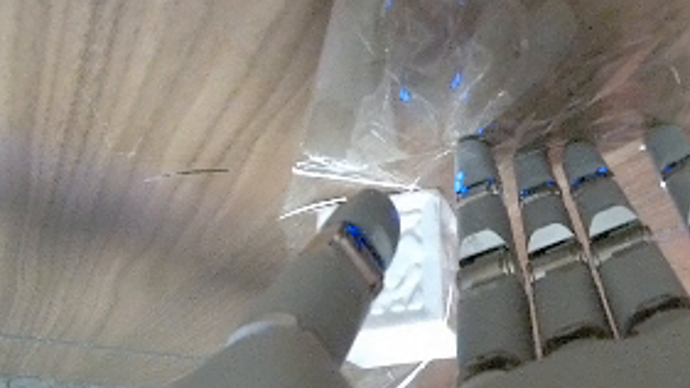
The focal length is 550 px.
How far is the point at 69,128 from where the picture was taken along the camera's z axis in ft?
0.554

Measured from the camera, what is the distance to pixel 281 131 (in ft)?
0.502

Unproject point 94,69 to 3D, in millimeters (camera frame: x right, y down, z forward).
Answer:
(-54, -26, 146)

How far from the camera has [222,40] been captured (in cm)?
13.0

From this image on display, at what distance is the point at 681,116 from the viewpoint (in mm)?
120

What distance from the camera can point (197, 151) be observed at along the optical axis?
0.552 feet

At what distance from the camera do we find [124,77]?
147 millimetres

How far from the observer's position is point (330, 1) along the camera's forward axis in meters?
0.114

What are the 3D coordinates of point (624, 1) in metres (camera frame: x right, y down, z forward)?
(0.055, -0.035, 0.098)

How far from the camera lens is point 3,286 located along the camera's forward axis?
0.931 ft

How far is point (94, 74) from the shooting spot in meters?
0.148
